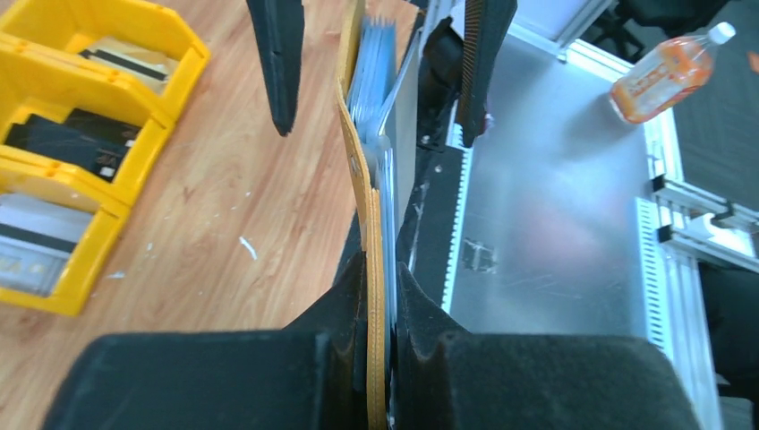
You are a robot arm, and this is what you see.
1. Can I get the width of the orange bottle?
about 10.1cm
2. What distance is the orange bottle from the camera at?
about 67.3cm
